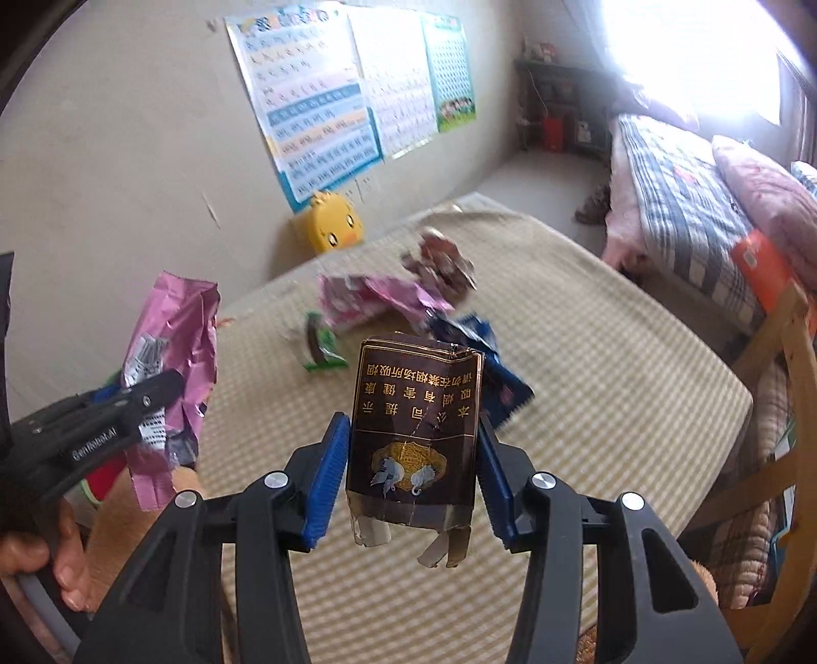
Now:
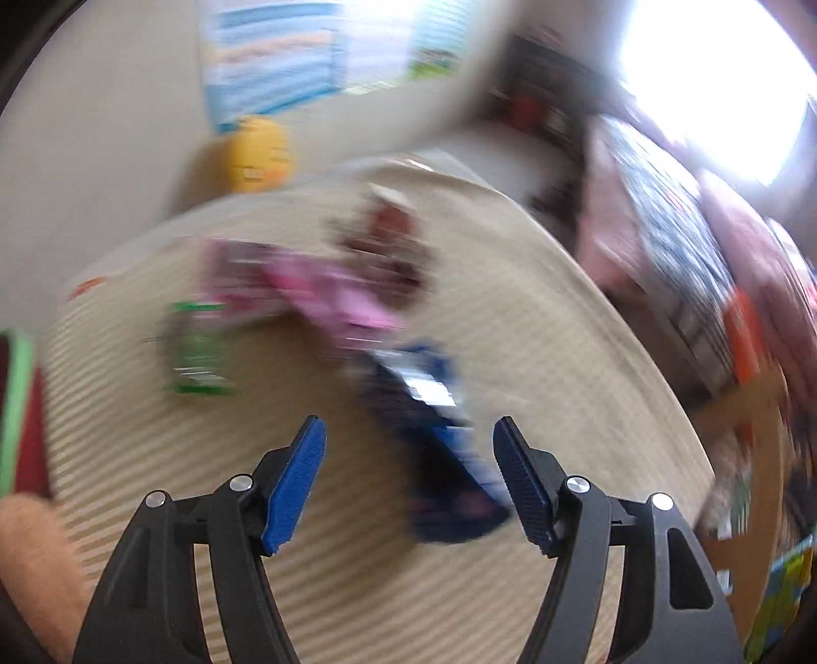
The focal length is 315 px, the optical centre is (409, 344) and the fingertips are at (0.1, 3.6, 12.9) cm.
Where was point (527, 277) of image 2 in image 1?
[546, 268]
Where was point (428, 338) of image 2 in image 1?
[477, 315]
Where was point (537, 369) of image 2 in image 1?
[560, 327]
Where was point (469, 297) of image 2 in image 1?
[504, 288]
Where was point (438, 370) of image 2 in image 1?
[482, 332]
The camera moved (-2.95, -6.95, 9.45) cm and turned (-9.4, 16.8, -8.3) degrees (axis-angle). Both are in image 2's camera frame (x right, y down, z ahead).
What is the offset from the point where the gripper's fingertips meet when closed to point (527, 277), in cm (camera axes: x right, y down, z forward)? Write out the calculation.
Match in image 1: (546, 268)
Lens distortion: too large to triangulate
Estimated depth: about 26.0 cm
Right of the camera: about 10.5 cm
Down from the camera: about -5.9 cm
Offset = (right, down, depth) - fingertips = (10.5, -5.9, 26.0) - (0.1, 3.6, 12.9) = (10.4, -9.5, 13.1) cm
If I closed now, would that point be between the fingertips? no
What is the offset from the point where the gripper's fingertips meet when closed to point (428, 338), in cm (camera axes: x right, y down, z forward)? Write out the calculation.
Match in image 1: (477, 315)
Lens distortion: small
Without the rotation = (477, 315) rotated by (9.4, -16.8, 8.3) degrees = (392, 266)
Shift in y = 266 - 338 = -72 px
Pixels from centre = 266 - 344 = -78 px
Depth = (focal length * move down - pixels from centre * move ahead) / shift = (315 * (-6.95) - (-78) * 9.45) / (-72) = (-2189.25 - (-737.1)) / (-72) = -1452.15 / (-72) = 20.2 cm
Right of the camera = (x - centre x) * depth / focal length = (428 - 409) * 20.2 / 315 = 1.2 cm
Down from the camera = (y - centre y) * depth / focal length = (338 - 344) * 20.2 / 315 = -0.4 cm
Offset = (right, down, depth) - fingertips = (1.2, -0.4, 20.2) - (0.1, 3.6, 12.9) = (1.1, -4.0, 7.3) cm
If I closed now, would that point be between the fingertips? no
